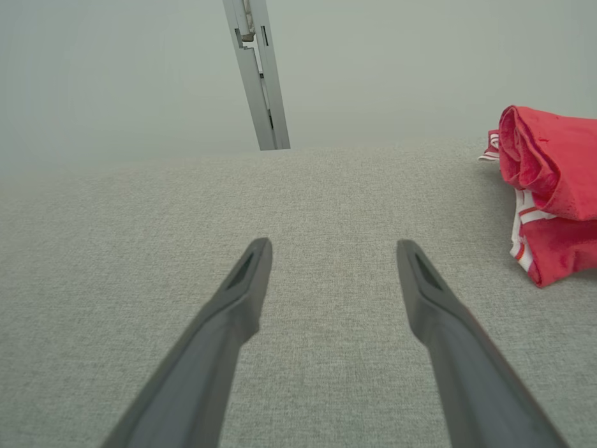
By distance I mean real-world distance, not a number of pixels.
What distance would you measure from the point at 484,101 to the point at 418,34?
0.206 metres

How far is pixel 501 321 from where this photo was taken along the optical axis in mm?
180

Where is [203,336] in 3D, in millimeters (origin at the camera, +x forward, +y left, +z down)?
(75, 22, 26)

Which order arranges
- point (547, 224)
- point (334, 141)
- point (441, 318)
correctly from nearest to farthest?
point (441, 318) → point (547, 224) → point (334, 141)

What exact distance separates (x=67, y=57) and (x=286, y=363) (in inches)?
32.80

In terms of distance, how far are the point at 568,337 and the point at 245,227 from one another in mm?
244

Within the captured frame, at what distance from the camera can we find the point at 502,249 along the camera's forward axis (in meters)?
0.223

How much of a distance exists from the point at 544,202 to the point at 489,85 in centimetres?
58.1

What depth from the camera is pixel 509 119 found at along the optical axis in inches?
9.95

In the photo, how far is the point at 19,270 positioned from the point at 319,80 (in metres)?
0.590

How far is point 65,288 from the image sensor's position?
0.876 feet

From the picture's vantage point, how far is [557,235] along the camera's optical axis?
0.189 metres

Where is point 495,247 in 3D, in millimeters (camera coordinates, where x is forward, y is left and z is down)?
(226, -149, 18)

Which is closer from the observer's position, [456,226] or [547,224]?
[547,224]

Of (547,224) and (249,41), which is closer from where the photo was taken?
(547,224)

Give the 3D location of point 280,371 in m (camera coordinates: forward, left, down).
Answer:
(0.184, 0.010, 0.086)

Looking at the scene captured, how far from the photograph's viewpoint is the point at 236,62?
665 mm

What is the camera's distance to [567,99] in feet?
2.039

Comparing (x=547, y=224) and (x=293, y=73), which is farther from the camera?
(x=293, y=73)

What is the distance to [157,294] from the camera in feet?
0.798

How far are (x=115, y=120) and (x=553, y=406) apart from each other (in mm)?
901

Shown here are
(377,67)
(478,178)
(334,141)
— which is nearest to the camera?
(478,178)

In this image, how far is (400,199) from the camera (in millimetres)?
290
